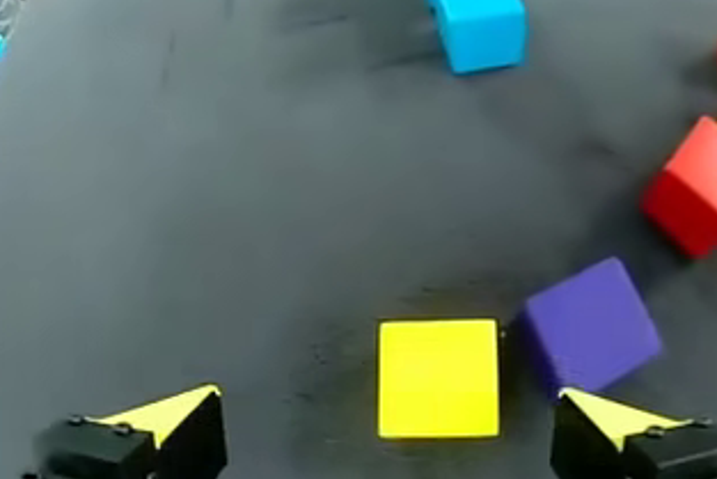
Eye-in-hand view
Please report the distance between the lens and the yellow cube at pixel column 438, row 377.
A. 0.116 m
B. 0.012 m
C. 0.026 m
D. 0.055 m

A

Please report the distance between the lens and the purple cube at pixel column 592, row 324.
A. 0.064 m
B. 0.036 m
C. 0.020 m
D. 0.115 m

D

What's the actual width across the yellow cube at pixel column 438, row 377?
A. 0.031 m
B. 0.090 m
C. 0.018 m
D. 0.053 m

A

